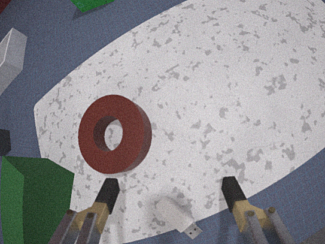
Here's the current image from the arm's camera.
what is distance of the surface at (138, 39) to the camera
186 mm
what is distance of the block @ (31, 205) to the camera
124 mm
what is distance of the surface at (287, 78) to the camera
133 mm
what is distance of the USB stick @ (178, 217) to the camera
132 mm
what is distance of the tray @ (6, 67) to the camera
235 mm
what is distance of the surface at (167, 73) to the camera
168 mm
